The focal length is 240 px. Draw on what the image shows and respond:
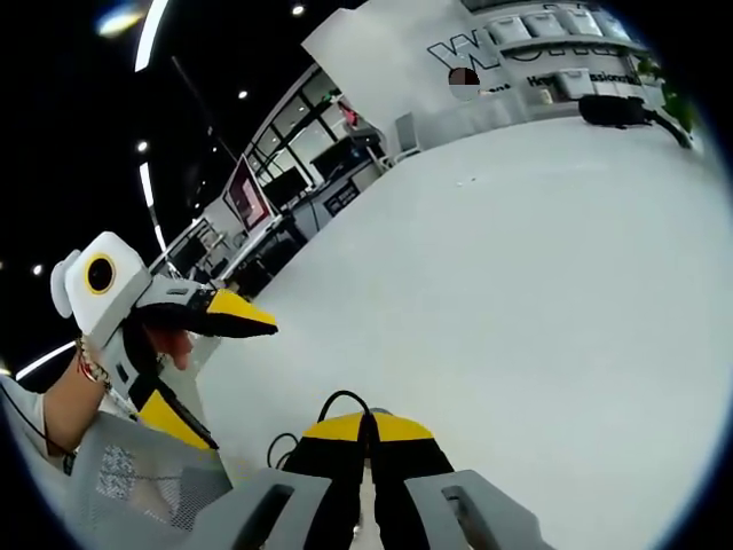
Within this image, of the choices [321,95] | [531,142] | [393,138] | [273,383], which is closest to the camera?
[273,383]

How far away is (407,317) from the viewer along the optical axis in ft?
0.76

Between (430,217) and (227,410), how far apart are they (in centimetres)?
43.1

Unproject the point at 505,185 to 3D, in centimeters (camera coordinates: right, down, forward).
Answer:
(22.4, -17.9, 32.3)

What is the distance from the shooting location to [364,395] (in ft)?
0.61

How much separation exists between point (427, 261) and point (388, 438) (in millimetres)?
232

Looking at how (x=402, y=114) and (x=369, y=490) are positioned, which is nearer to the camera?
(x=369, y=490)

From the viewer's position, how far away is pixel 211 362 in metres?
0.45

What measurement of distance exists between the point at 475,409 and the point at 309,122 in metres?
4.07

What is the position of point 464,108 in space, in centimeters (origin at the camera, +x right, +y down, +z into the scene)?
(68.1, -132.6, 125.4)

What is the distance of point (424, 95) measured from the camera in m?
1.55

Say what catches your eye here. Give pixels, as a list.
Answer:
- ring (341, 395)

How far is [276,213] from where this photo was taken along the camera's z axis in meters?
0.66

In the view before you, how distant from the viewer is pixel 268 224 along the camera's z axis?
69.5 cm

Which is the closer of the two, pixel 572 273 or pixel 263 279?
pixel 572 273

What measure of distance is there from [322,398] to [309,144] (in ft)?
13.21

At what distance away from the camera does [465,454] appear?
0.11 m

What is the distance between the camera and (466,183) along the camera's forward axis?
16.01 inches
